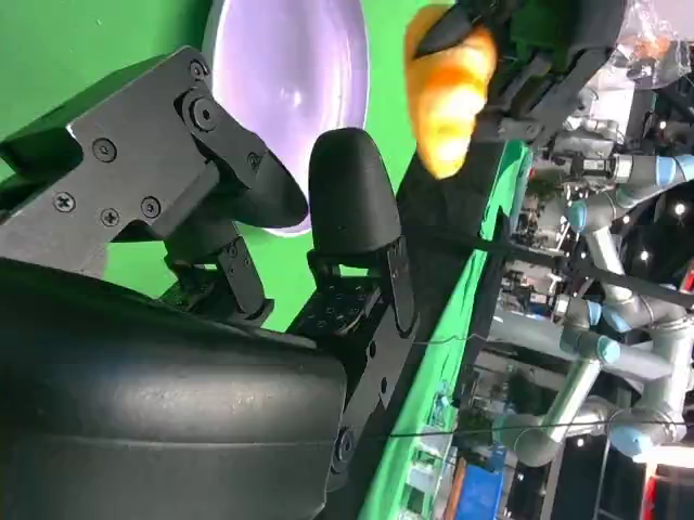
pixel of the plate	<294, 102>
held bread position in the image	<448, 93>
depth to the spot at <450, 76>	0.218 metres.
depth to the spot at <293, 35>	0.284 metres.
